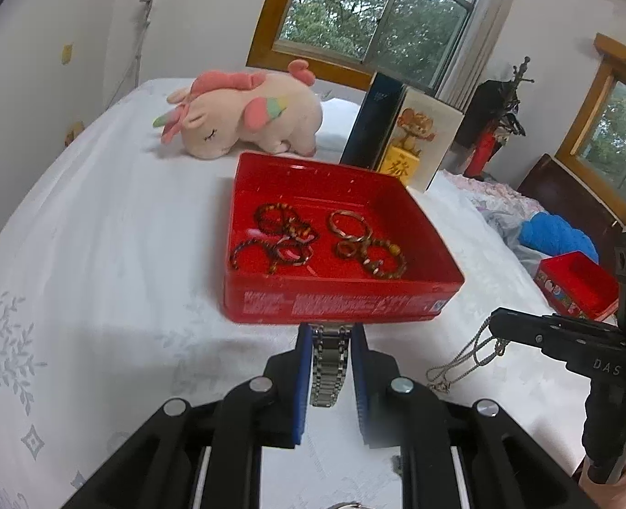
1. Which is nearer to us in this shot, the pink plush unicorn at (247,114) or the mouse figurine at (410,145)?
Going with the pink plush unicorn.
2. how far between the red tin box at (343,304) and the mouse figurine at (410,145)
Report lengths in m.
Close to 0.396 m.
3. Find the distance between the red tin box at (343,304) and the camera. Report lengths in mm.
Around 256 mm.
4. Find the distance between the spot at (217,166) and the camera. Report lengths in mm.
446 mm from the camera.
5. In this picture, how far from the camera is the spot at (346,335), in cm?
Somewhere near 11.2 cm.
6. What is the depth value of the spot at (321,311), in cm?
The depth is 25.9 cm.
